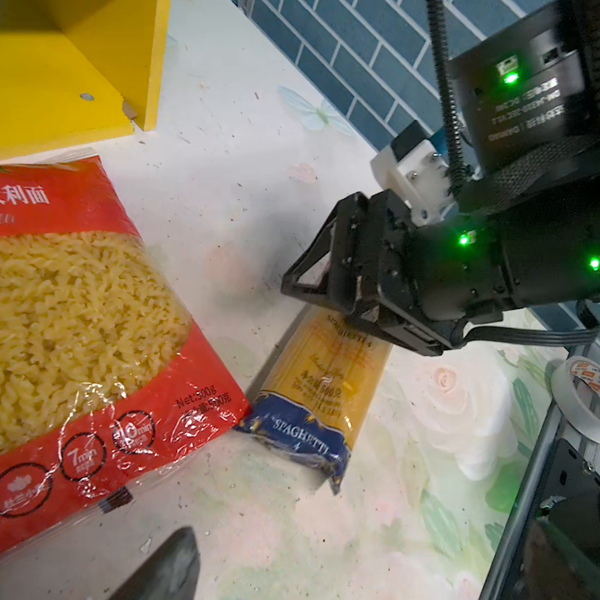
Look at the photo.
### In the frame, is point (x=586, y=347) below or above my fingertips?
above

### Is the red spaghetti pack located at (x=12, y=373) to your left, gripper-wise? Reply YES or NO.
YES

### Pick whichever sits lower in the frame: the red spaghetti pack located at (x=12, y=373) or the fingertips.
the fingertips

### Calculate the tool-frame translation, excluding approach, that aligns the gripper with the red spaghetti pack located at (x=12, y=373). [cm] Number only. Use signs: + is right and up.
-17.0, -2.9

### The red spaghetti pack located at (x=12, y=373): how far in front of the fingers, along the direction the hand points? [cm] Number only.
10.7

